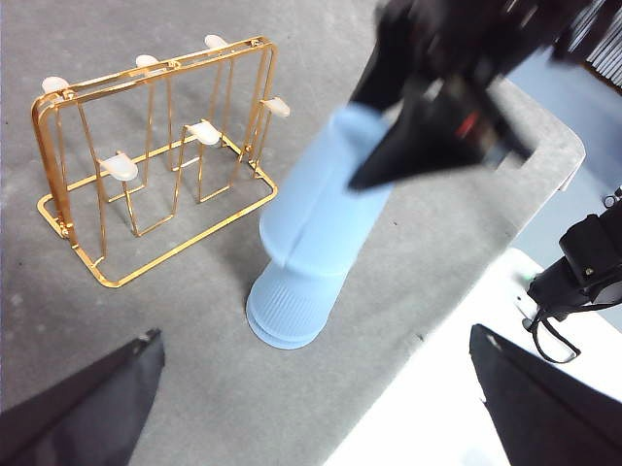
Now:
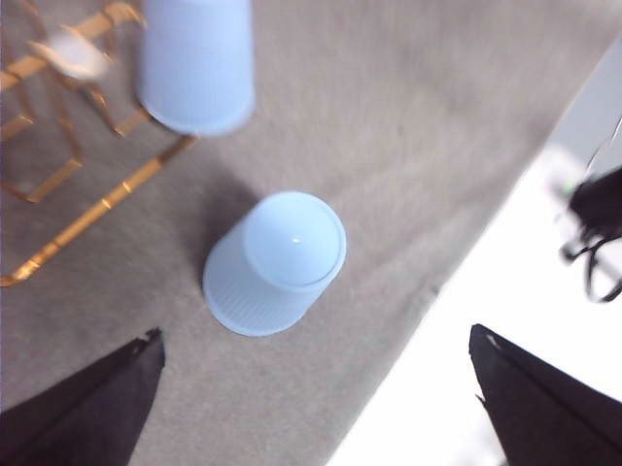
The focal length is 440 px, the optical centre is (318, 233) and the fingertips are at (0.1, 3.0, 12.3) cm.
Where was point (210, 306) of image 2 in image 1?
[250, 321]
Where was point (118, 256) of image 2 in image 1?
[189, 279]
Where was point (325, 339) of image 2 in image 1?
[333, 360]
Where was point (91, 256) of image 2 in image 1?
[172, 277]
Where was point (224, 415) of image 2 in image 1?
[252, 402]
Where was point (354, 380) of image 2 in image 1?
[354, 394]
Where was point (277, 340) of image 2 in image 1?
[296, 354]
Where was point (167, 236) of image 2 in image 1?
[225, 270]
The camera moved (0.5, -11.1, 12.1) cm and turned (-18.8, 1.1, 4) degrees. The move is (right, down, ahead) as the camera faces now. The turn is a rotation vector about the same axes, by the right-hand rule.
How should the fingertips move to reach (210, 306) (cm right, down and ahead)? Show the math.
Match in image 1: (250, 321)
Lens distortion: small
Corrected for the turn = (250, 321) rotated by (18.8, -1.1, -4) degrees = (243, 180)
Shift in y = 180 - 306 = -126 px
Pixels from centre = 180 - 233 = -53 px
Depth = (focal length * move down - pixels from centre * move ahead) / shift = (440 * (-11.1) - (-53) * 12.1) / (-126) = (-4884 - (-641.3)) / (-126) = -4242.7 / (-126) = 33.7 cm
Right of the camera = (x - centre x) * depth / focal length = (210 - 318) * 33.7 / 440 = -8.3 cm
Down from the camera = (y - centre y) * depth / focal length = (306 - 233) * 33.7 / 440 = 5.6 cm
From the fingertips = (right, down, depth) - fingertips = (-8.3, 5.6, 33.7) - (0.1, 3.0, 12.3) = (-8.4, 2.6, 21.4) cm
Between the fingers? no
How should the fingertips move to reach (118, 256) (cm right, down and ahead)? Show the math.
Match in image 1: (189, 279)
Lens distortion: small
Corrected for the turn = (189, 279) rotated by (18.8, -1.1, -4) degrees = (176, 142)
Shift in y = 142 - 256 = -114 px
Pixels from centre = 142 - 233 = -91 px
Depth = (focal length * move down - pixels from centre * move ahead) / shift = (440 * (-11.1) - (-91) * 12.1) / (-114) = (-4884 - (-1101.1)) / (-114) = -3782.9 / (-114) = 33.2 cm
Right of the camera = (x - centre x) * depth / focal length = (118 - 318) * 33.2 / 440 = -15.1 cm
Down from the camera = (y - centre y) * depth / focal length = (256 - 233) * 33.2 / 440 = 1.7 cm
From the fingertips = (right, down, depth) - fingertips = (-15.1, 1.7, 33.2) - (0.1, 3.0, 12.3) = (-15.2, -1.3, 20.9) cm
Between the fingers? no
